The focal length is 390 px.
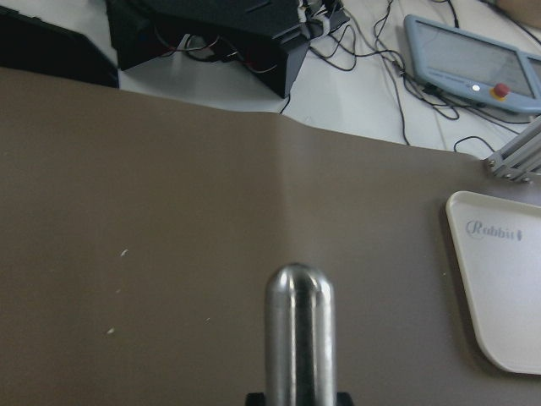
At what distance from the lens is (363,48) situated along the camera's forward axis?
733 millimetres

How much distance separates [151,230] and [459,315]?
311mm

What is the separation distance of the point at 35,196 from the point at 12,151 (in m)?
0.046

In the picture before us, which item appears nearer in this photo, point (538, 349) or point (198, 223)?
point (198, 223)

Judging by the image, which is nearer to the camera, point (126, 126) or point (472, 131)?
point (126, 126)

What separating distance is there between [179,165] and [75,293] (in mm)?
141

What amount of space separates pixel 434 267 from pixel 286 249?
16.2 cm

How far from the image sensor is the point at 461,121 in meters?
0.706

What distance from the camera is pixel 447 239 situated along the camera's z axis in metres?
0.428

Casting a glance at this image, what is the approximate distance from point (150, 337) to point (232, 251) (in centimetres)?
9.7

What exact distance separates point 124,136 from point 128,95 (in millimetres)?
47

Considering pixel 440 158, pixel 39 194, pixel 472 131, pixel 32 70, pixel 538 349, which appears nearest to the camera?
pixel 39 194

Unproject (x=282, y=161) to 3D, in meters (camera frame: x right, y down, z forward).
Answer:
(0.012, -0.045, 0.405)

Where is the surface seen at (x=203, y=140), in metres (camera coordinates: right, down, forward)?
(-0.067, -0.064, 0.388)

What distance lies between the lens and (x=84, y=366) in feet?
0.947

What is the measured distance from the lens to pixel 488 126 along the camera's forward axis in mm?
722

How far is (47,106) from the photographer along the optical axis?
356 mm

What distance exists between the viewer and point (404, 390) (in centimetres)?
35.0

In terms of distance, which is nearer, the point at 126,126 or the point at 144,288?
the point at 144,288

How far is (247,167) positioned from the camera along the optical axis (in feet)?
1.282

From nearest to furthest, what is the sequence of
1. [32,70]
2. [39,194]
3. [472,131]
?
[39,194] → [32,70] → [472,131]

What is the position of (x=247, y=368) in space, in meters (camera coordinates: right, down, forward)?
(-0.019, 0.133, 0.320)

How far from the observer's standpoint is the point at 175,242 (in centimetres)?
34.2
